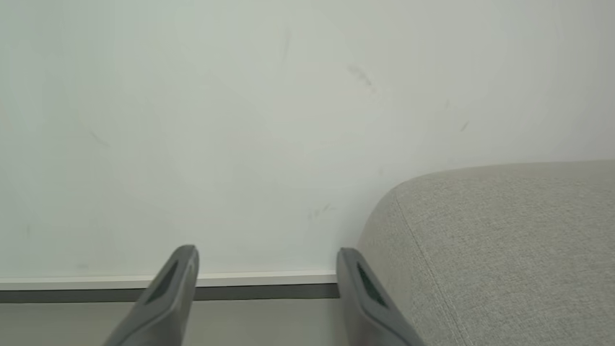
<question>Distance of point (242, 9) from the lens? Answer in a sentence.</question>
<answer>The camera sees point (242, 9) at a depth of 0.504 m.</answer>
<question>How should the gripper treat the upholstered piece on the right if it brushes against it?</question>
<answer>Press lightly and avoid snagging the fabric.</answer>
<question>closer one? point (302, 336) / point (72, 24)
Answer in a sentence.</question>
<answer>Of point (72, 24) and point (302, 336), the one nearer the lens is point (72, 24).</answer>
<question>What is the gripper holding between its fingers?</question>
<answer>Nothing; its fingers are open and empty.</answer>
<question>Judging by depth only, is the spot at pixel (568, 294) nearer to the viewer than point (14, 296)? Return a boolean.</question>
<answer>true</answer>
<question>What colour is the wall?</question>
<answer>The wall is white, with some faint dark marks.</answer>
